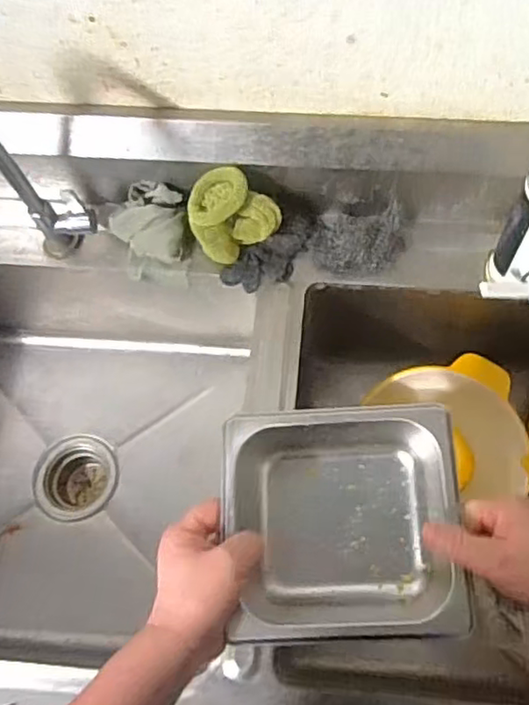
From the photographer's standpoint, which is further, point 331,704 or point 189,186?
point 189,186

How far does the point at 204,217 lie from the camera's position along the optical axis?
700 millimetres

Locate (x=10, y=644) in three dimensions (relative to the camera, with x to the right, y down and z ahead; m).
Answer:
(-0.315, 0.364, 0.838)

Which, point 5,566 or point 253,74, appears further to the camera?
point 5,566

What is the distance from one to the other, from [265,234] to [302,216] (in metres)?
0.06

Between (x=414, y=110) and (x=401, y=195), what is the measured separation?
12.5cm

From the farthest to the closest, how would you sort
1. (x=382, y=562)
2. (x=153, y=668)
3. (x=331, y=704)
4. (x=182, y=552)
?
(x=331, y=704) > (x=382, y=562) > (x=182, y=552) > (x=153, y=668)

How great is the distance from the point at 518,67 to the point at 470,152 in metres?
0.10

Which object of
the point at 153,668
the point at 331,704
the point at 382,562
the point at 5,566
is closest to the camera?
the point at 153,668

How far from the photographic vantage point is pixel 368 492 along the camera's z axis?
0.53m

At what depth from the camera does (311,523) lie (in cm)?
53.0

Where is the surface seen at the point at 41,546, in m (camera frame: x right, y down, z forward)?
(-0.290, 0.252, 0.866)

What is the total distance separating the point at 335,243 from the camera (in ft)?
2.35

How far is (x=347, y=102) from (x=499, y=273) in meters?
0.25

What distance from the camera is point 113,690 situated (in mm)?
401

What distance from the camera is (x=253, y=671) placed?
589mm

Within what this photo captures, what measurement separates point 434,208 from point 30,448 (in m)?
0.64

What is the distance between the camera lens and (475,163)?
659 millimetres

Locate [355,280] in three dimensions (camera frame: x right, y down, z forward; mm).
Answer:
(107, -86, 725)

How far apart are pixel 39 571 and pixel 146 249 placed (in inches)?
17.62

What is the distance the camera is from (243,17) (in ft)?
1.81

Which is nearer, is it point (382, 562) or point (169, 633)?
point (169, 633)

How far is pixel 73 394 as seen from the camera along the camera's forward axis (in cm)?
94.8
